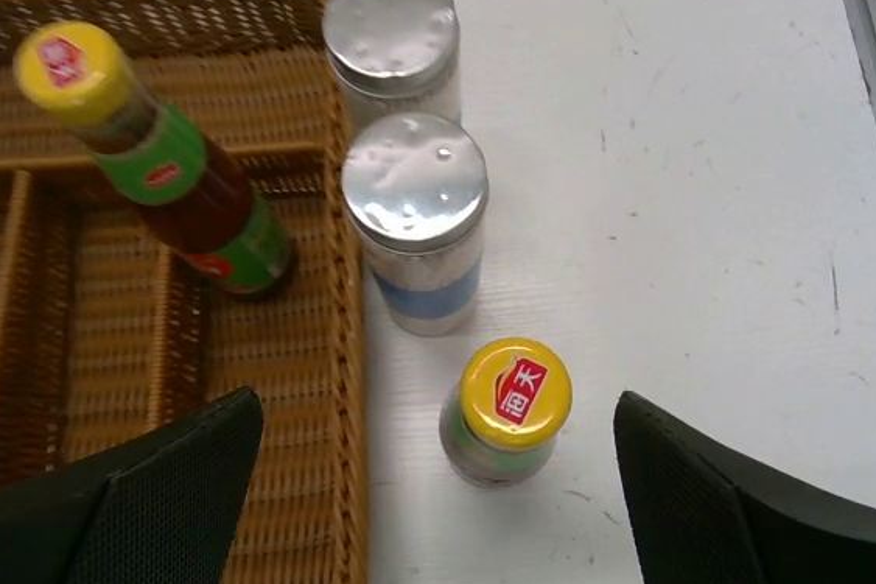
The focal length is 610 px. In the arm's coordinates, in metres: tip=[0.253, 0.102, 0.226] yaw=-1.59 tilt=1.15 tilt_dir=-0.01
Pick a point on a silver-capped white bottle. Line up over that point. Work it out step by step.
Silver-capped white bottle: at (389, 21)
Spot straight below the gripper: (455, 451)
Offset right in the picture ≈ -0.026 m
Offset up in the picture ≈ 0.172 m
Picture right, in the arm's axes = (cos(yaw), sin(yaw)) = (cos(-1.59), sin(-1.59)) = (-0.019, -1.000)
Picture up, in the arm's axes = (-sin(yaw), cos(yaw)) = (1.000, -0.019)
Move = offset right · picture right + offset up · picture up = -0.026 · (-0.019, -1.000) + 0.172 · (1.000, -0.019) = (0.172, 0.023) m
Target = tip + move = (0.253, 0.102) + (0.172, 0.023) = (0.425, 0.125) m
Length of the move = √(0.172² + 0.023²) = 0.174 m
Lined up already (within 0.02 m)? 0.174 ≥ 0.02, so no
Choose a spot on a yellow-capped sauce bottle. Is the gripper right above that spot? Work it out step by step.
Yellow-capped sauce bottle: at (192, 195)
Spot straight below the gripper: (455, 451)
Offset right in the picture ≈ -0.111 m
Offset up in the picture ≈ 0.101 m
Picture right, in the arm's axes = (cos(yaw), sin(yaw)) = (cos(-1.59), sin(-1.59)) = (-0.019, -1.000)
Picture up, in the arm's axes = (-sin(yaw), cos(yaw)) = (1.000, -0.019)
Move = offset right · picture right + offset up · picture up = -0.111 · (-0.019, -1.000) + 0.101 · (1.000, -0.019) = (0.103, 0.109) m
Target = tip + move = (0.253, 0.102) + (0.103, 0.109) = (0.356, 0.211) m
Length of the move = √(0.103² + 0.109²) = 0.150 m
Lined up (within 0.02 m)? 0.150 ≥ 0.02, so no
